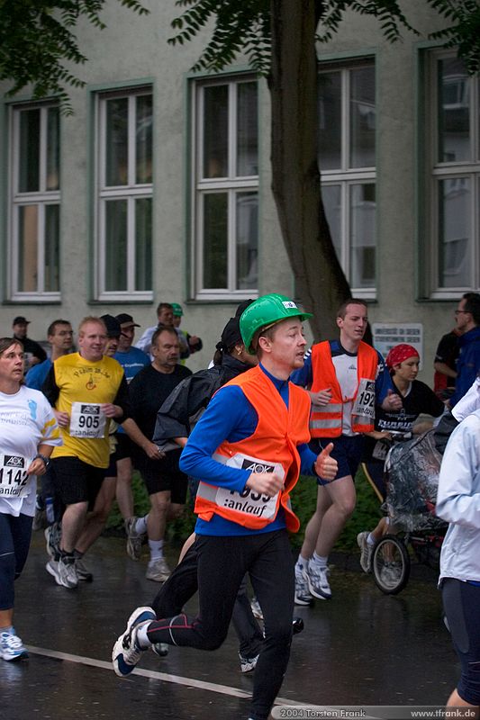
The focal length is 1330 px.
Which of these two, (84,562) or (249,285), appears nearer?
(84,562)

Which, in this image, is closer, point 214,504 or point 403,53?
point 214,504

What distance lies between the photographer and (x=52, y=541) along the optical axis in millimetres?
10359

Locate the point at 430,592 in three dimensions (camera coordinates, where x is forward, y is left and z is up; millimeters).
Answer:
(9719, -1394, -1699)

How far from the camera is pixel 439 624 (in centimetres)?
866

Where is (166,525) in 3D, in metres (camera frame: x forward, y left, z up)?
(10.80, 0.60, -1.34)

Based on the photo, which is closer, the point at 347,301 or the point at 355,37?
the point at 347,301

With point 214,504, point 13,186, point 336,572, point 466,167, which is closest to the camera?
point 214,504

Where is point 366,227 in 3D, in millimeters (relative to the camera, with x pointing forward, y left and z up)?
(16312, -1556, 1627)

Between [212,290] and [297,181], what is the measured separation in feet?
19.9

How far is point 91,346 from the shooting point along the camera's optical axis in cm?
1005

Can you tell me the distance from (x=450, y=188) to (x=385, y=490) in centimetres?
662

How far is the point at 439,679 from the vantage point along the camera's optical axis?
23.4 ft

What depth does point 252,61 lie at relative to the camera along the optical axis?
510 inches

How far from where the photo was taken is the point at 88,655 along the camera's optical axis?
25.0ft

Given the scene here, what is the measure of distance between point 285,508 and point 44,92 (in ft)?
29.4

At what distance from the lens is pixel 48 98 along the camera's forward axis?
19062 mm

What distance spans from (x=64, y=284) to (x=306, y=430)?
44.5 feet

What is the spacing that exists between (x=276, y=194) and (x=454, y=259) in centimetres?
413

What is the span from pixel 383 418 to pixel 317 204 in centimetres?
277

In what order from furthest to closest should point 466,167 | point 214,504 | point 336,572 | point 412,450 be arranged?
point 466,167 > point 336,572 > point 412,450 > point 214,504

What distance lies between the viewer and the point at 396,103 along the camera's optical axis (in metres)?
15.5

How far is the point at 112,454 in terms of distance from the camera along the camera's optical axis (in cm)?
1105
